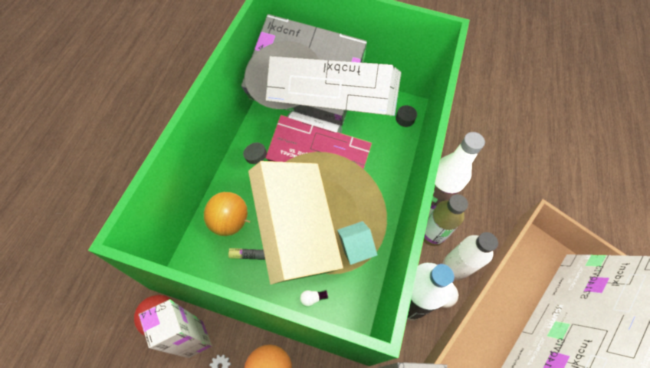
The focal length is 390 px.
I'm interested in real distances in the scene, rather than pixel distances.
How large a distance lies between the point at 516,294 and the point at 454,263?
0.14 metres

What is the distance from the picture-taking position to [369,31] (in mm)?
798

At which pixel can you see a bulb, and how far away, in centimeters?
(313, 297), 66.6 centimeters

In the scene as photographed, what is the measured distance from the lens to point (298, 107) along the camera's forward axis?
76.0cm

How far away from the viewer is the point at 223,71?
2.249 feet

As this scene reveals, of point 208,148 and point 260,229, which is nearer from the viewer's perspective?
point 260,229

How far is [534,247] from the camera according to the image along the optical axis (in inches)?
29.71

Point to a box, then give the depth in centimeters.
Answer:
(174, 330), 48.0 centimeters

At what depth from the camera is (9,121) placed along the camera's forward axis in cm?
82.8

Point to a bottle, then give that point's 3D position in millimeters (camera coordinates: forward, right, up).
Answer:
[471, 254], at (628, 234, -114)

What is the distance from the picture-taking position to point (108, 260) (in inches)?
20.14

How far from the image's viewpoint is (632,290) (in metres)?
0.58

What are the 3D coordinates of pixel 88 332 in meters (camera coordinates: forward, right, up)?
(0.648, -0.391, -0.245)

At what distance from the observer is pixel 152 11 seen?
1.00 meters

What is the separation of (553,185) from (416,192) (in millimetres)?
383

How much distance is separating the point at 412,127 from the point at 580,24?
24.33 inches

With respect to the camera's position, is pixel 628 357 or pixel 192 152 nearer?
pixel 628 357

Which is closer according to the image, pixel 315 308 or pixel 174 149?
pixel 174 149

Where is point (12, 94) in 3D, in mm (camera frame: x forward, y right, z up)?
(860, -686, 196)

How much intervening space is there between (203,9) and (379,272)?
798 millimetres
